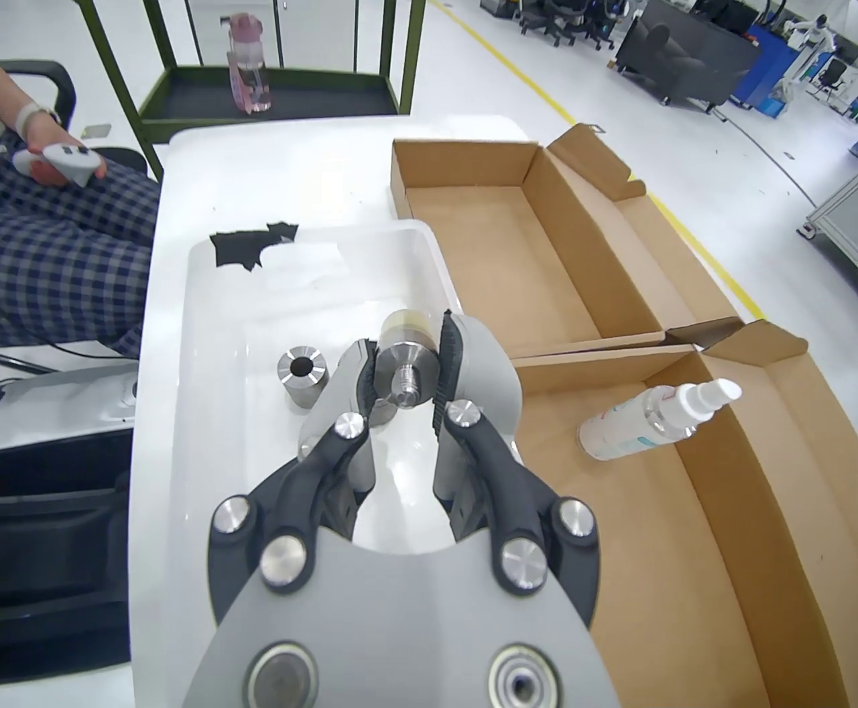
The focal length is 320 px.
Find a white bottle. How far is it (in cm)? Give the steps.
Pixel: (665, 414)
Edges: (651, 388), (669, 443)
Apparent size = sqrt((669 - 651)^2 + (443 - 388)^2) = 58 px
Physical size ≈ 4.0 cm
Depth = focal length * physical size / apparent size = 320 * 4.0 / 58 = 22.1 cm
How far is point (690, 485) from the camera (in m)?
0.288
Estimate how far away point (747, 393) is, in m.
0.294
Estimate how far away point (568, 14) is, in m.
2.881
